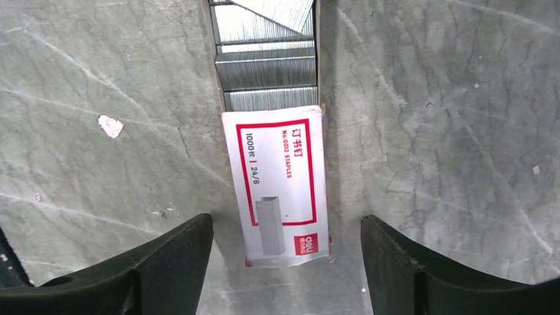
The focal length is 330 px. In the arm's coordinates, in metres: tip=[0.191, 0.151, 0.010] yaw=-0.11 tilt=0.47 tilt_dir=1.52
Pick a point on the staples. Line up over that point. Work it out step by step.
Staples: at (267, 68)
Going straight down, the gripper lands at: (286, 222)
Offset right in the picture ~ -0.005 m
Offset up in the picture ~ 0.066 m
Picture right, in the arm's axes = (cos(yaw), sin(yaw)) = (cos(-0.11), sin(-0.11)) = (0.994, -0.110)
Picture up, in the arm's axes = (-sin(yaw), cos(yaw)) = (0.110, 0.994)
Move = offset right * picture right + offset up * picture up = -0.005 * (0.994, -0.110) + 0.066 * (0.110, 0.994) = (0.002, 0.066) m
Target = tip + move = (0.191, 0.151) + (0.002, 0.066) = (0.193, 0.217) m
Length of the move = sqrt(0.002**2 + 0.066**2) = 0.066 m
Lined up to begin with (within 0.02 m)? 0.066 >= 0.02, so no
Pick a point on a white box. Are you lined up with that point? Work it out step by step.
White box: at (282, 186)
Going straight down, the gripper lands at: (286, 222)
Offset right in the picture ~ 0.000 m
Offset up in the picture ~ 0.024 m
Picture right, in the arm's axes = (cos(yaw), sin(yaw)) = (cos(-0.11), sin(-0.11)) = (0.994, -0.110)
Picture up, in the arm's axes = (-sin(yaw), cos(yaw)) = (0.110, 0.994)
Move = offset right * picture right + offset up * picture up = 0.000 * (0.994, -0.110) + 0.024 * (0.110, 0.994) = (0.003, 0.024) m
Target = tip + move = (0.191, 0.151) + (0.003, 0.024) = (0.194, 0.175) m
Length of the move = sqrt(0.003**2 + 0.024**2) = 0.024 m
Lined up (within 0.02 m)? 0.024 >= 0.02, so no
